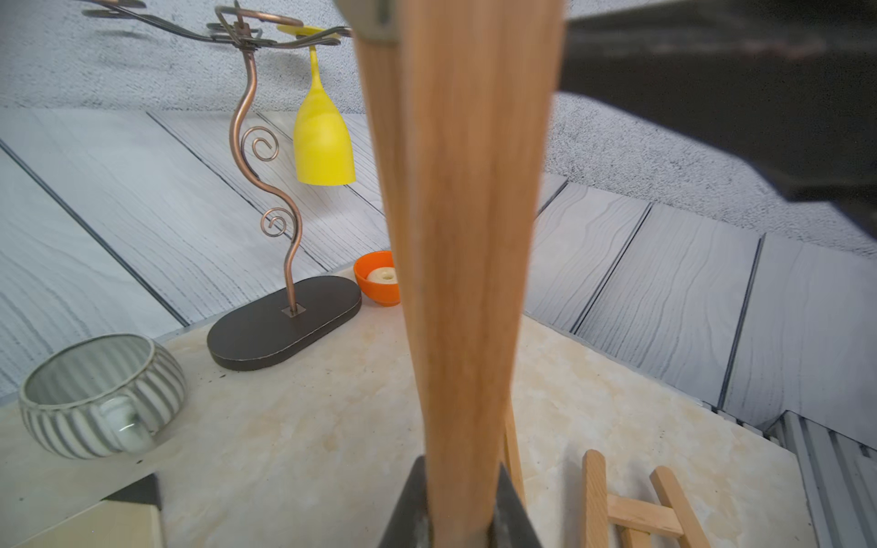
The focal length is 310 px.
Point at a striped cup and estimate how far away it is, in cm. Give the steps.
Location: (102, 394)
Edges: (97, 337), (108, 456)
Span in the image = √((108 - 97)² + (456 - 337)²) = 120 px
Actual span ≈ 10.1 cm
Depth = focal length · actual span / span in the image = 310 · 10.1 / 120 = 26.1 cm
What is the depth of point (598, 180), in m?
0.492
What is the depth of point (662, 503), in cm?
28.5
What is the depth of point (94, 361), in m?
0.274
